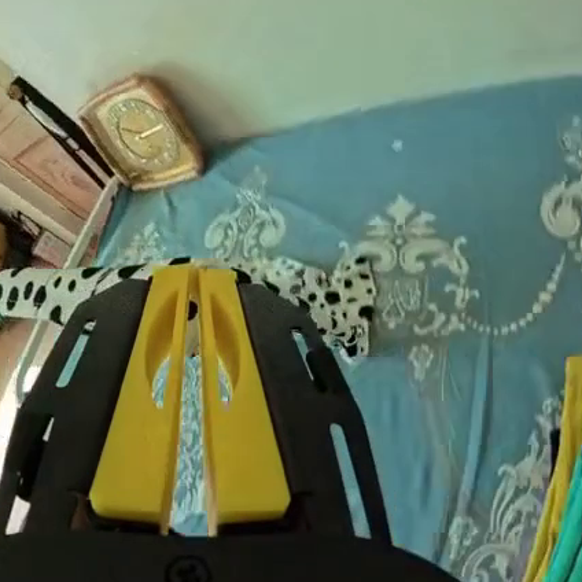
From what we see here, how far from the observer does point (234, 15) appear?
0.807 metres

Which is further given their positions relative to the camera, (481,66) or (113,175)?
(113,175)

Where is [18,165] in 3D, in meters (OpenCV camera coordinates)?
(-1.675, -0.810, 1.906)

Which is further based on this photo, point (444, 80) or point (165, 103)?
point (165, 103)

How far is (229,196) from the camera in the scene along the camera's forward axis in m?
1.099

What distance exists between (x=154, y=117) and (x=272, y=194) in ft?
1.608

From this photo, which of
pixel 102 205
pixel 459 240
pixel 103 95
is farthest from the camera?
pixel 102 205

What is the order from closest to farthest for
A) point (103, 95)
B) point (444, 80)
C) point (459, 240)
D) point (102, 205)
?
point (459, 240) < point (444, 80) < point (103, 95) < point (102, 205)

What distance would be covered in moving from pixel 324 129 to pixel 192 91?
42.5cm

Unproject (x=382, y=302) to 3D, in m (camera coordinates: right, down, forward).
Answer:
(0.176, 0.022, 0.738)

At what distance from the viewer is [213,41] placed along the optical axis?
88.6 centimetres

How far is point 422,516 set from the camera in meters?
0.526

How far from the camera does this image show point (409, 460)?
58.0cm

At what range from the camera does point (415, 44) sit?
786mm

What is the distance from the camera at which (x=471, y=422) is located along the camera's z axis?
0.566 metres

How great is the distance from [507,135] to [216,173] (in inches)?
33.22

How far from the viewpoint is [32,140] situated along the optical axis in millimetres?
1605

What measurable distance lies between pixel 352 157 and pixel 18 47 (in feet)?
3.913

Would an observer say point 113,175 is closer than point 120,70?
No

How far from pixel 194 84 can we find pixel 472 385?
105.7cm

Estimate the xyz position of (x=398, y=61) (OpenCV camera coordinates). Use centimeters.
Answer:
(29.0, -54.5, 83.9)

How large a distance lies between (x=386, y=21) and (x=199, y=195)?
74.6 centimetres

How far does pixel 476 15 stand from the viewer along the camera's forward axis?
676 mm
